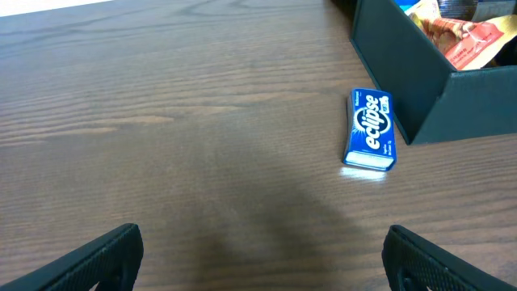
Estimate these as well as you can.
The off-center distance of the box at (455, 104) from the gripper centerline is 14.8 cm right.
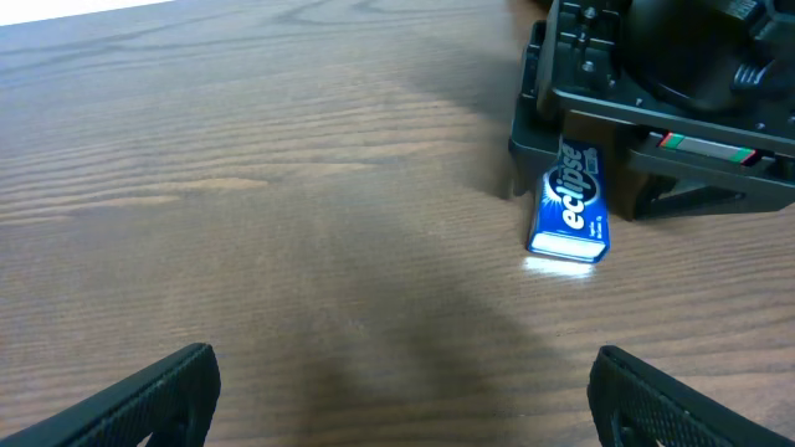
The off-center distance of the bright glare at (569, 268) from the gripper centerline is 9.6 cm right.
